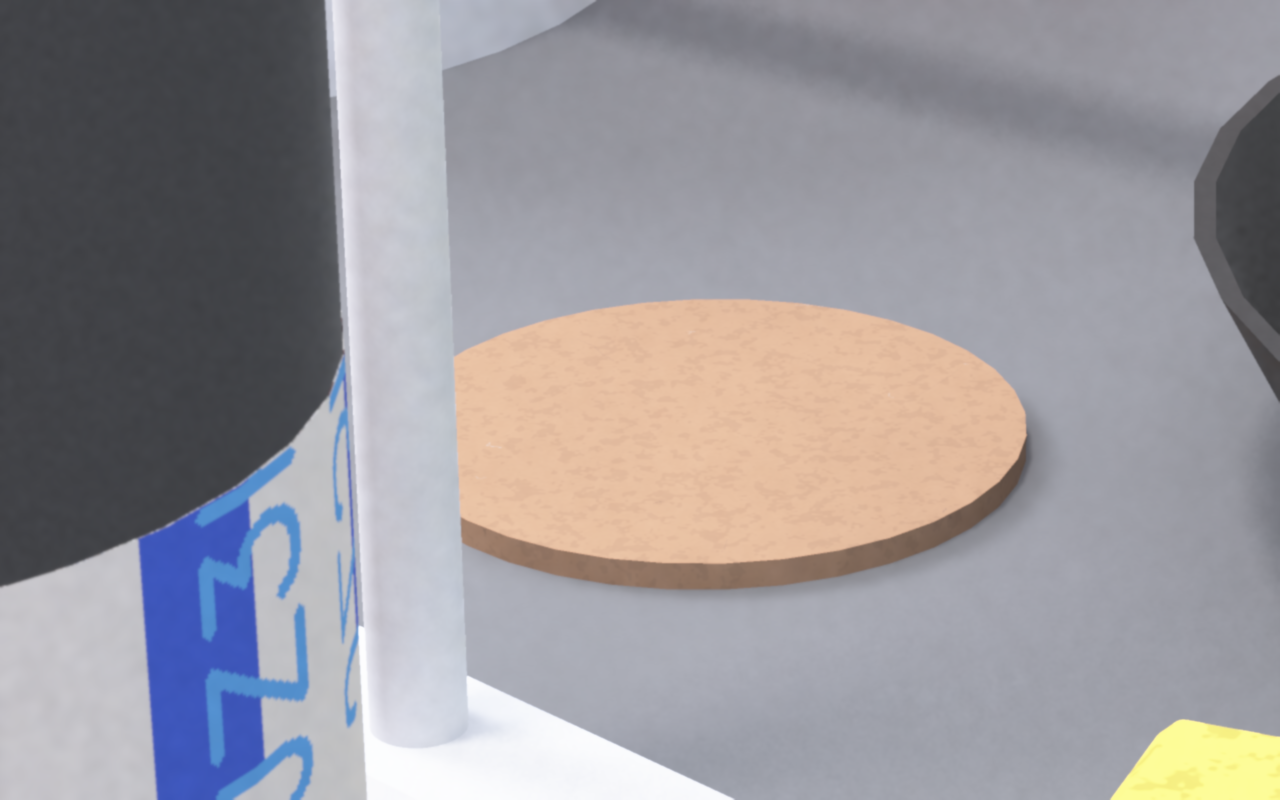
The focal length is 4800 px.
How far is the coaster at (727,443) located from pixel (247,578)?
14 inches
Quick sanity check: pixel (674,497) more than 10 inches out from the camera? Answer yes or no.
Yes
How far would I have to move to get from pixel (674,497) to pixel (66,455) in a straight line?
14 inches
